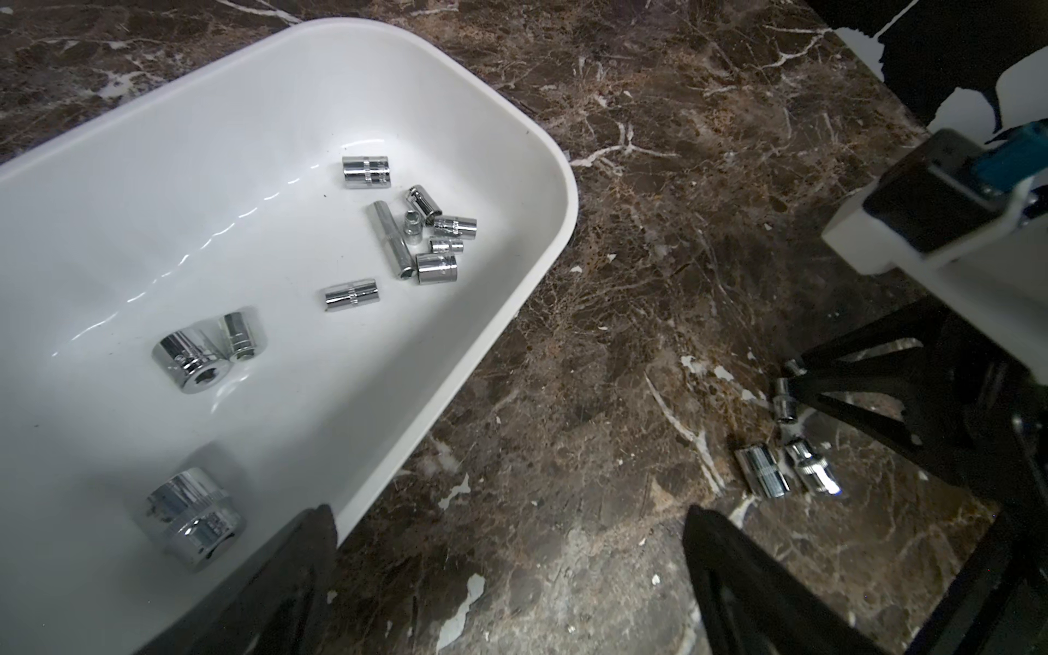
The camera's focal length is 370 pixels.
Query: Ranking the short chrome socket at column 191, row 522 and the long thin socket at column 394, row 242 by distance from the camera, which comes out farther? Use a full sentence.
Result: Ranking the short chrome socket at column 191, row 522 and the long thin socket at column 394, row 242 by depth, the farther comes out as the long thin socket.
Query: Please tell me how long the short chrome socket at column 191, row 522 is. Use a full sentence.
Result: Along its longest axis, the short chrome socket at column 191, row 522 measures 3.2 cm.
